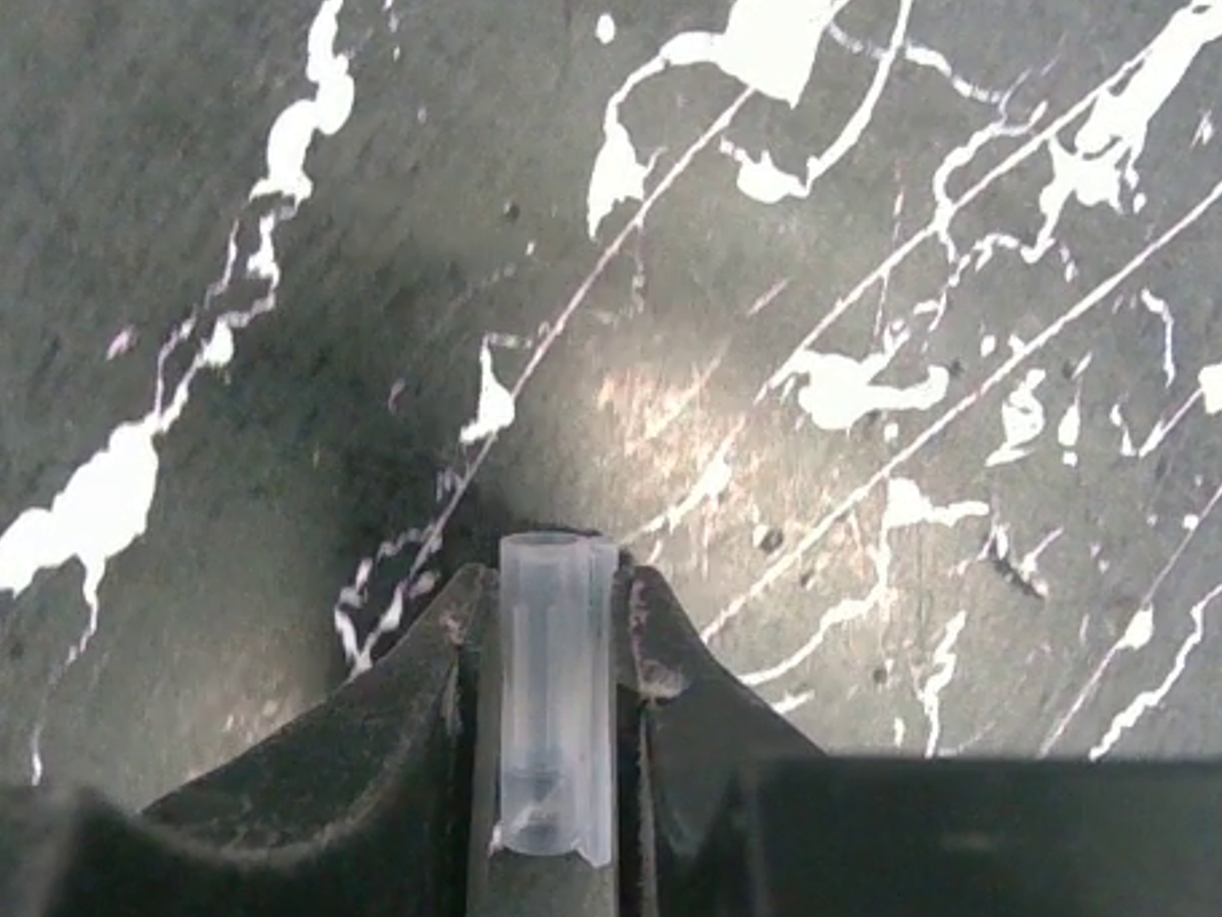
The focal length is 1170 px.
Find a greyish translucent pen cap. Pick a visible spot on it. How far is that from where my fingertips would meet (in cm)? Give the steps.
Where the fingertips would meet: pixel (554, 592), depth ≈ 14.9 cm
Greyish translucent pen cap: pixel (558, 698), depth ≈ 15.5 cm
Forward = object depth - fingertip depth = 15.5 - 14.9 = 0.6 cm
Right of the fingertips ≈ 0.0 cm
Down from the fingertips ≈ 1.5 cm
Straight-line distance = √(forward² + right² + down²) = √(0.6² + 0.0² + 1.5²) = 1.6 cm
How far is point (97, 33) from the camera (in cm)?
14.3
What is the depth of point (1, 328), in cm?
14.4
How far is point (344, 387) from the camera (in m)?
0.149
